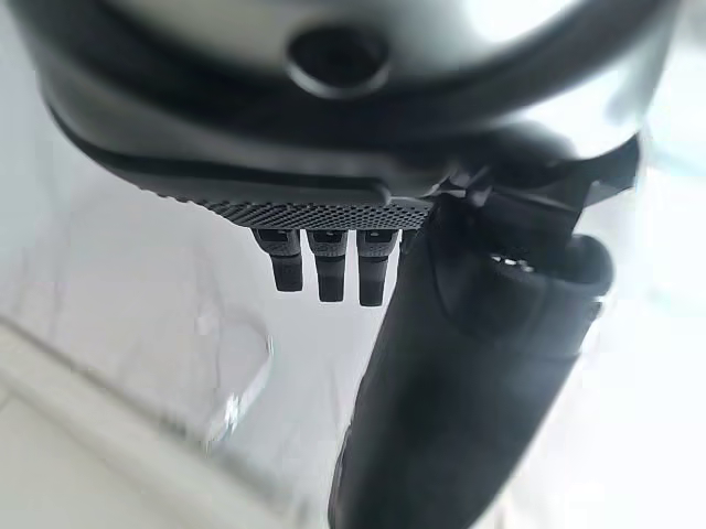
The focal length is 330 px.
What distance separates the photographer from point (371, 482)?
78 mm

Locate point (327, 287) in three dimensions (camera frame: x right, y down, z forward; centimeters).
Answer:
(-2.6, 0.6, 21.1)

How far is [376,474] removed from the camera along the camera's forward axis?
0.077 meters

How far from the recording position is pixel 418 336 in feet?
0.222

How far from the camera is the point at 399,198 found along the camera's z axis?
0.250 ft

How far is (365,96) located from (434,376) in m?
0.052

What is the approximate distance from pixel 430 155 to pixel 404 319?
3.3 centimetres

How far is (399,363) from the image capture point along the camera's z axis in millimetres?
71

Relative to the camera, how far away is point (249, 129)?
0.050 m

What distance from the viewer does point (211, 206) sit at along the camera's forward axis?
0.260 feet

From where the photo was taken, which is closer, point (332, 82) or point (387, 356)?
point (332, 82)

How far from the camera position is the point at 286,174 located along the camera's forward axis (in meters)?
0.058

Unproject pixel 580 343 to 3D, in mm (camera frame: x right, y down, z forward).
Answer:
(39, 12, 60)

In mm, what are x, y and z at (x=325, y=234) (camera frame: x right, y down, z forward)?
(-17, -18, 139)

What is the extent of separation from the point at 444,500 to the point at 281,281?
0.146 m

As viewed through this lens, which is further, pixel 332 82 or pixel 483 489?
pixel 483 489

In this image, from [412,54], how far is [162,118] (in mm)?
37

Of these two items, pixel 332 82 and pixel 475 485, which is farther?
pixel 475 485

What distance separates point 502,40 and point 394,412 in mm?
69

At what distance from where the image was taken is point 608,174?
0.055m

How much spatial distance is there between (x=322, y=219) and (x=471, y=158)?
56 mm
